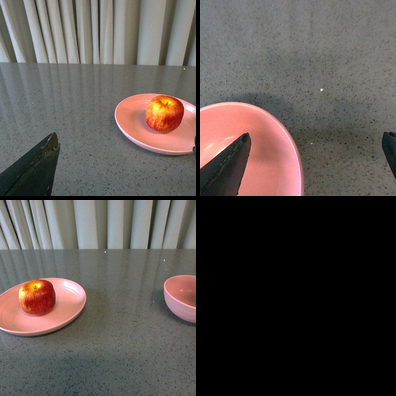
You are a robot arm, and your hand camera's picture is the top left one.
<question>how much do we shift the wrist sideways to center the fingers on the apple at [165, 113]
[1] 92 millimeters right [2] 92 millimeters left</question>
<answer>[1]</answer>
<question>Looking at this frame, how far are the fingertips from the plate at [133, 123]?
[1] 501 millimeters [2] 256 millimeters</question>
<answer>[2]</answer>
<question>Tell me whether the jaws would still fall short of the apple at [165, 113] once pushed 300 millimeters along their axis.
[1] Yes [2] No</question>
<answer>[2]</answer>
